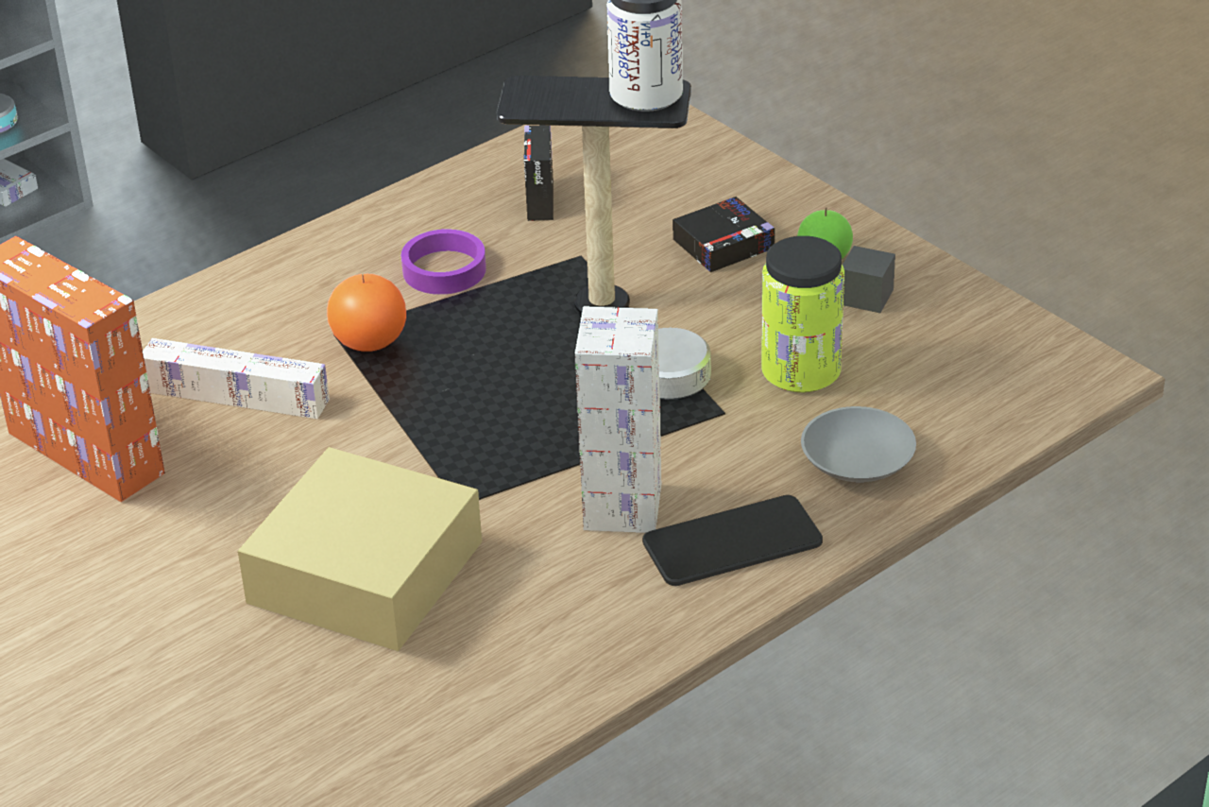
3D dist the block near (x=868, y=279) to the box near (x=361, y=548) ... 0.7 m
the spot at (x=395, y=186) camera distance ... 2.8 m
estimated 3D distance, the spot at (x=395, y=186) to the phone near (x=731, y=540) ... 0.7 m
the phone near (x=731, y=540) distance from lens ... 2.3 m
